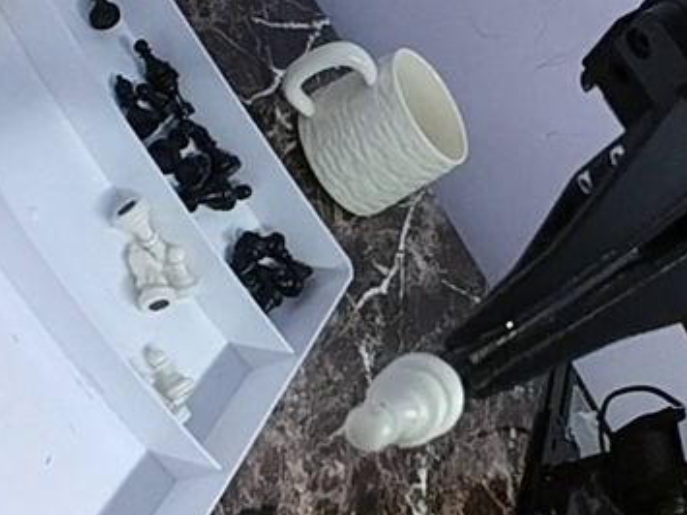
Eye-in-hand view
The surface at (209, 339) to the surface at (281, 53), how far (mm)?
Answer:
roughly 249 millimetres
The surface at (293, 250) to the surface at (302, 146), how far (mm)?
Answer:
roughly 99 millimetres
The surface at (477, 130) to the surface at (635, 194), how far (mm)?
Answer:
roughly 529 millimetres
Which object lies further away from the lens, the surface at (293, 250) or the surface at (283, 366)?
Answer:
the surface at (293, 250)
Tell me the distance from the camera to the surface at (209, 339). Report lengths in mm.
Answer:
roughly 329 millimetres
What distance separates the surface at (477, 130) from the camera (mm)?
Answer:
roughly 642 millimetres
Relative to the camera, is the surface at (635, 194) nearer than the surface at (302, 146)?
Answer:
yes
